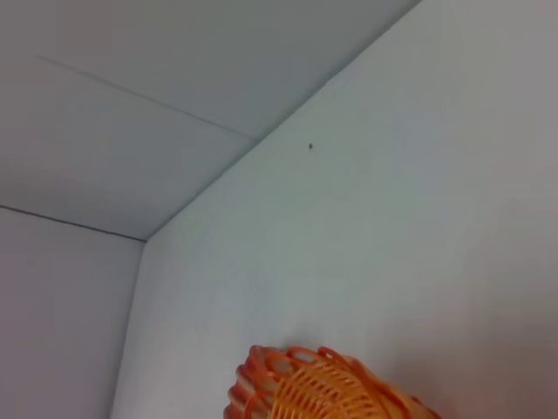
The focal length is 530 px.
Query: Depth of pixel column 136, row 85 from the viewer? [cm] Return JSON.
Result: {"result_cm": 51.4}
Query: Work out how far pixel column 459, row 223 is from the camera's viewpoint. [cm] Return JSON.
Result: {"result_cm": 30.2}
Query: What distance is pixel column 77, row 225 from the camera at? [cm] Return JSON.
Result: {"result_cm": 87.4}
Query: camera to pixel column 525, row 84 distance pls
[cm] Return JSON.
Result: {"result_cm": 28.9}
